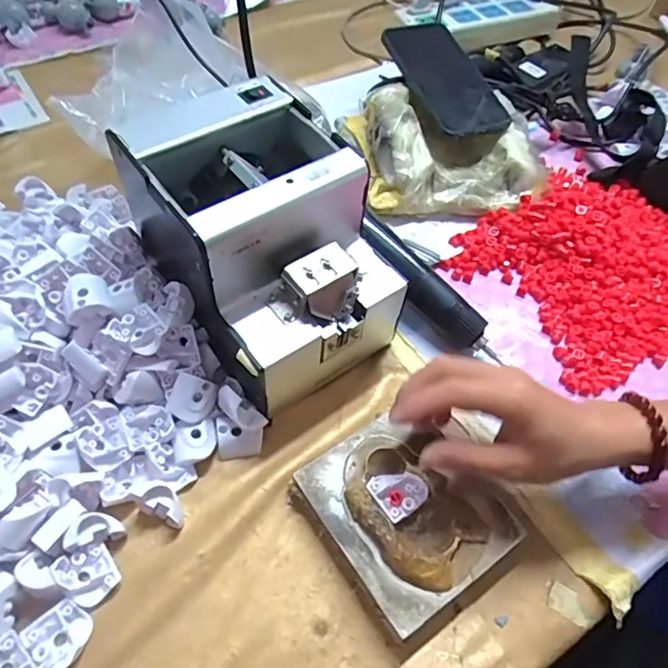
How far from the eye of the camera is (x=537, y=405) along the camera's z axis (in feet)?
0.986

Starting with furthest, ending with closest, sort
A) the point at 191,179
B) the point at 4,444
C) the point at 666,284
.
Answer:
1. the point at 666,284
2. the point at 191,179
3. the point at 4,444

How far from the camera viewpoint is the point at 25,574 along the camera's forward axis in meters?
0.309

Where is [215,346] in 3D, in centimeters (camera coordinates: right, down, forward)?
(-8.8, 0.9, 39.9)

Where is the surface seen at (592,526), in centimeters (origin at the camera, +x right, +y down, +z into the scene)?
(17.7, 13.2, 36.8)

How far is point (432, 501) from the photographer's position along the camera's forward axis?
343 mm

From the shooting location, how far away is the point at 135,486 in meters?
0.359

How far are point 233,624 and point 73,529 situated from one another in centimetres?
11.1

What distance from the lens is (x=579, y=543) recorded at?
0.360 m

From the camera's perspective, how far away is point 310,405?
40.9 cm

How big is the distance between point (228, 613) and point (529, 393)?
0.722ft

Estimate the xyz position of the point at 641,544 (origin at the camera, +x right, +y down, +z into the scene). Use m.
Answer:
(0.206, 0.141, 0.360)

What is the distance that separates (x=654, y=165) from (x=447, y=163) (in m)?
0.214

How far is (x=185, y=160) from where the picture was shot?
1.266ft

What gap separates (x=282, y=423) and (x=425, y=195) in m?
0.263

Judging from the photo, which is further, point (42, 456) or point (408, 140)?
point (408, 140)

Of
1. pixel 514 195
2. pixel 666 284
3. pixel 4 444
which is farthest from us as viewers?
pixel 514 195

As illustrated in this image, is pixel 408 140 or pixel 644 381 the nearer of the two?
pixel 644 381

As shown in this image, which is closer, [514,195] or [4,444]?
[4,444]

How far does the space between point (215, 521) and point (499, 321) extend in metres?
0.286

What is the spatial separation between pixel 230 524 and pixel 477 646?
0.168 metres

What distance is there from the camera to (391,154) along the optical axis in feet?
1.697

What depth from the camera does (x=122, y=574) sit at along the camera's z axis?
33.2 cm
